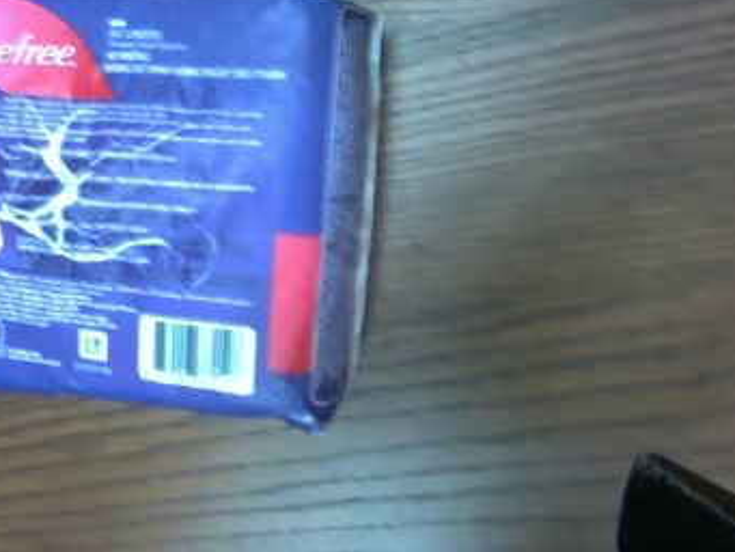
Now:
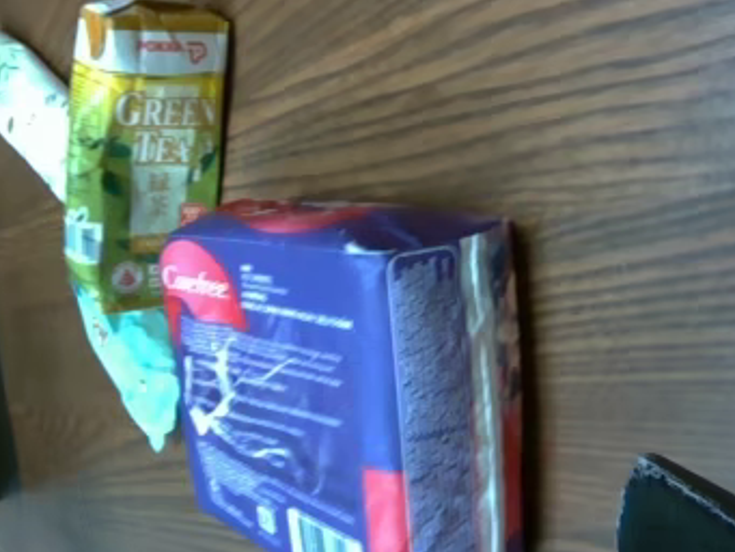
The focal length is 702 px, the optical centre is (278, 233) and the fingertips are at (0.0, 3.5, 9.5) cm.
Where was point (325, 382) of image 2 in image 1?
[239, 144]
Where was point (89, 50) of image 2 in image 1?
out of view
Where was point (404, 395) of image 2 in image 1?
[334, 152]
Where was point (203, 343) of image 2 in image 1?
[24, 125]
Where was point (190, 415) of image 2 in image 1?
out of view
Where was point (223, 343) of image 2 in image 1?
[59, 123]
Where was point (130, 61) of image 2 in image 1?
out of view
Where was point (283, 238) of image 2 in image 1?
out of view
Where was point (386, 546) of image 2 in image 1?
[291, 321]
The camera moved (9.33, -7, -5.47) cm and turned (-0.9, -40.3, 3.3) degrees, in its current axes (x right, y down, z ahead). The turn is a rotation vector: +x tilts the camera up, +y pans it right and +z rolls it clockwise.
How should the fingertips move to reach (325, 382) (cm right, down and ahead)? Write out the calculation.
Same point in image 1: (239, 144)
Lens distortion: small
Without the rotation = (239, 144) rotated by (0.9, 40.3, -3.3) degrees = (802, 94)
Parallax in x = 802 − 325 = 477 px
Pixels from centre = 802 − 278 = 524 px
Depth = (focal length × move right − pixels from centre × move ahead) / parallax = (702 × 9.33 − 524 × (-5.47)) / 477 = (6549.66 − (-2866.28)) / 477 = 9415.94 / 477 = 19.7 cm
Right of the camera = (x − centre x) × depth / focal length = (325 − 278) × 19.7 / 702 = 1.3 cm
Down from the camera = (y − centre y) × depth / focal length = (382 − 233) × 19.7 / 702 = 4.2 cm
From the fingertips = (right, down, depth) − fingertips = (1.3, 4.2, 19.7) − (0.0, 3.5, 9.5) = (1.3, 0.7, 10.2) cm
Between the fingers? no
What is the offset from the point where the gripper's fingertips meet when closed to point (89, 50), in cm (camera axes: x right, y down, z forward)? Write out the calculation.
Same point in image 1: out of view, so can't triangulate
Estimated depth ≈ 28.4 cm
Right of the camera = (x − centre x) × depth / focal length = (89 − 278) × 28.4 / 702 = -7.6 cm
Down from the camera = (y − centre y) × depth / focal length = (50 − 233) × 28.4 / 702 = -7.4 cm
From the fingertips = (right, down, depth) − fingertips = (-7.6, -7.4, 28.4) − (0.0, 3.5, 9.5) = (-7.6, -10.9, 18.9) cm
Between the fingers? no
